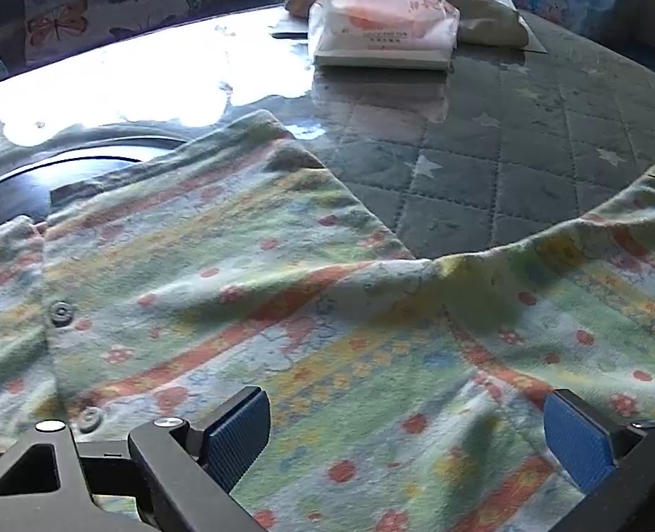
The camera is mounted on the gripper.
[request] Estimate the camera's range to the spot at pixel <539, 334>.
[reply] 22.7 centimeters
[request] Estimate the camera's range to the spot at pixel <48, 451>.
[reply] 9.0 centimeters
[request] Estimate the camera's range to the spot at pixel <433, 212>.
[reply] 30.0 centimeters
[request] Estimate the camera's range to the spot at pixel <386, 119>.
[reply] 38.2 centimeters
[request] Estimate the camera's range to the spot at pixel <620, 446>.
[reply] 9.0 centimeters
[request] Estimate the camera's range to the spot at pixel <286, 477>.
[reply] 18.2 centimeters
